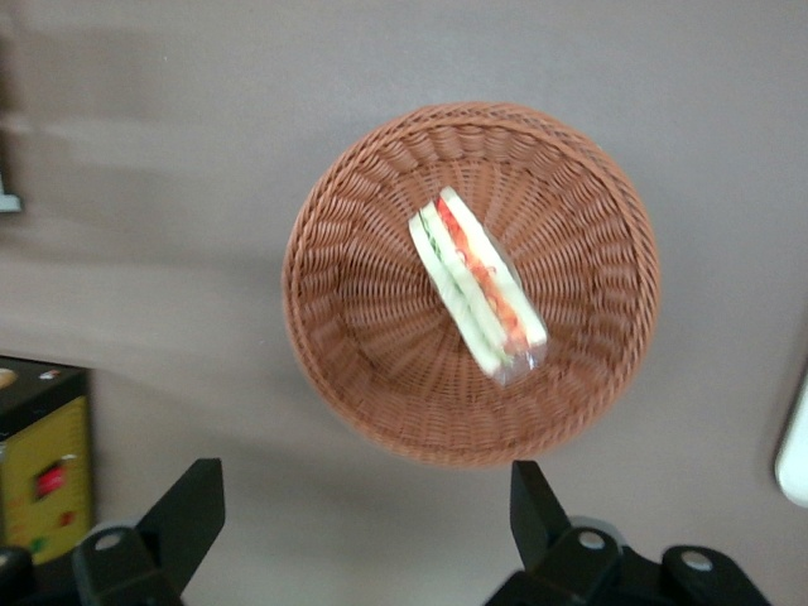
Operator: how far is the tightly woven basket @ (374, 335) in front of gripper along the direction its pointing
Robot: approximately 27.8cm
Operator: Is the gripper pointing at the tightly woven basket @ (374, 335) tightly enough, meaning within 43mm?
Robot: yes
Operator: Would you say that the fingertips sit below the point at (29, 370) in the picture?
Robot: yes
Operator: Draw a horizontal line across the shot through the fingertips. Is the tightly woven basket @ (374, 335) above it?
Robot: yes
